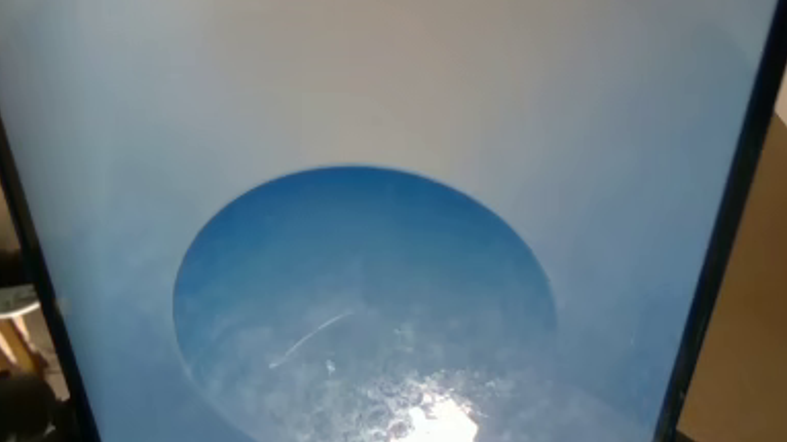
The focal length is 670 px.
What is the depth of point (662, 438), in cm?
8.2
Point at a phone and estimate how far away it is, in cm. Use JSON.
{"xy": [375, 83], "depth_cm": 6.4}
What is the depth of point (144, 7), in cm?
6.1
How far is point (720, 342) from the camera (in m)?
0.836
